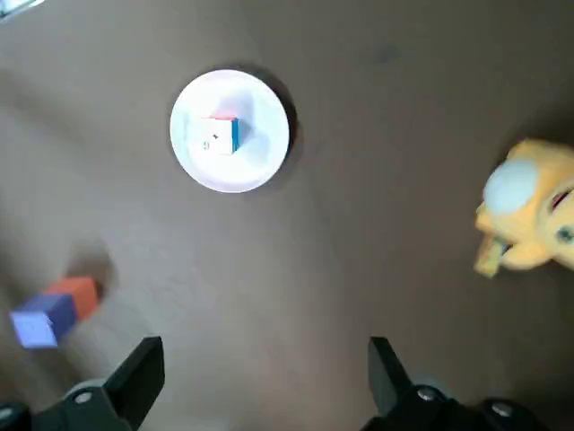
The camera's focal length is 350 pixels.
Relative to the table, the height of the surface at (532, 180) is 0.109 m.
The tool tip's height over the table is 0.421 m.
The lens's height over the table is 0.552 m.
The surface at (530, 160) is 0.088 m above the table.
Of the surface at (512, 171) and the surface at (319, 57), the surface at (319, 57) is lower.
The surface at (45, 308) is 0.098 m above the table.
